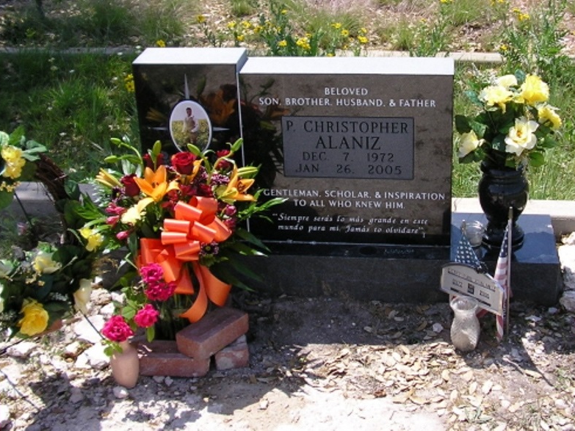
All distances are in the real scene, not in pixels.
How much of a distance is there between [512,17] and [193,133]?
3.75m

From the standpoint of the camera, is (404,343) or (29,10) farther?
(29,10)

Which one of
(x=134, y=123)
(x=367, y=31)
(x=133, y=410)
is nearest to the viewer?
(x=133, y=410)

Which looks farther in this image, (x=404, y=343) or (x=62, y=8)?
(x=62, y=8)

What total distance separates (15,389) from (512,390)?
2122 mm

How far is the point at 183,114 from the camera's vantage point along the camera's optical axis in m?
4.63

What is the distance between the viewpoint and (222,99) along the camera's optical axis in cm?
455

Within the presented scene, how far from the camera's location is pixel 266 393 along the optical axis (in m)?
4.11

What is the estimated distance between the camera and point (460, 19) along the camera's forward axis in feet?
24.4

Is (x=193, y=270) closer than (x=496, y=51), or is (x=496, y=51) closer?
(x=193, y=270)

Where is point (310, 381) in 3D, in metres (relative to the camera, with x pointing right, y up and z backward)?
(0.10, -0.72, -4.19)

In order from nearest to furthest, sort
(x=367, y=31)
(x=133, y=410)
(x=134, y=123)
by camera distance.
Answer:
(x=133, y=410)
(x=134, y=123)
(x=367, y=31)

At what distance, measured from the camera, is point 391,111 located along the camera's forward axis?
443 centimetres

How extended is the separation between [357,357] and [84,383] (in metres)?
1.22

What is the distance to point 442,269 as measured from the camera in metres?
4.41

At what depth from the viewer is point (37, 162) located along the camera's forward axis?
4.15 m

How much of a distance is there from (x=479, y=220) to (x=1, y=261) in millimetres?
2318

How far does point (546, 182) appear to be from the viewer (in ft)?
17.9

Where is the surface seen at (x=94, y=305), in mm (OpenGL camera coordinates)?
(-964, -447, -4812)

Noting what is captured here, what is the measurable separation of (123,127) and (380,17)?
2.46 meters

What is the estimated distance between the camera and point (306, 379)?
13.8ft

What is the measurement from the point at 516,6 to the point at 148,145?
13.4ft

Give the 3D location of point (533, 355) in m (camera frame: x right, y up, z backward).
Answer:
(1.08, -0.61, -4.26)
